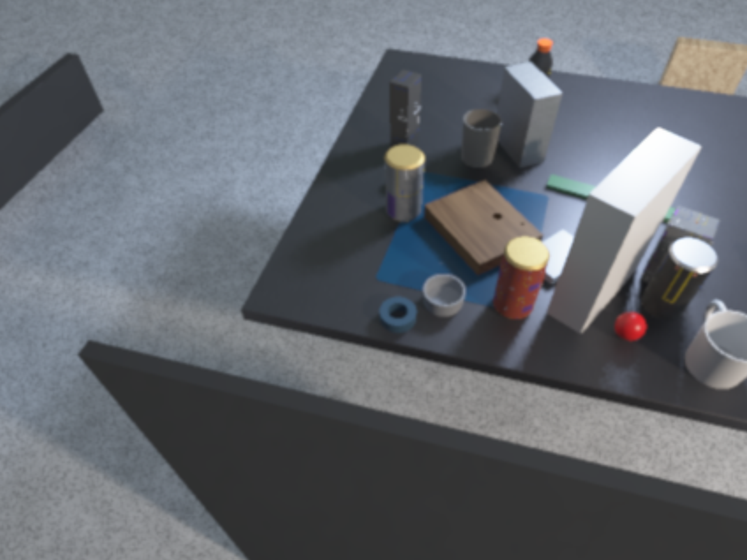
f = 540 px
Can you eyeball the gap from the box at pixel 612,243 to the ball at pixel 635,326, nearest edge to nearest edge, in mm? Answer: 31
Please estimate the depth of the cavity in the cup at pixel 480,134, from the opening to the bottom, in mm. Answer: 85
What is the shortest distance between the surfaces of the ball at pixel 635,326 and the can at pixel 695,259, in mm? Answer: 39
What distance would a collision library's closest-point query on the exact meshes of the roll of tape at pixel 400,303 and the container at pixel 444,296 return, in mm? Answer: 20
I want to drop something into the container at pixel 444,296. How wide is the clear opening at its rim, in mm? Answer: 61
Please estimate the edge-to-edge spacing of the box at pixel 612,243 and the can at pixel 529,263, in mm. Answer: 20
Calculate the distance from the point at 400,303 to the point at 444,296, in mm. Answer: 77
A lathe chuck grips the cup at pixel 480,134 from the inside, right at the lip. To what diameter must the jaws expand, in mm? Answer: 68
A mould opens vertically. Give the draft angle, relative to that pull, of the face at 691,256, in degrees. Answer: 89
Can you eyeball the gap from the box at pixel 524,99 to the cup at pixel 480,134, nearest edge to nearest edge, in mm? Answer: 30
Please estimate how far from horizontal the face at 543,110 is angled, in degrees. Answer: 90
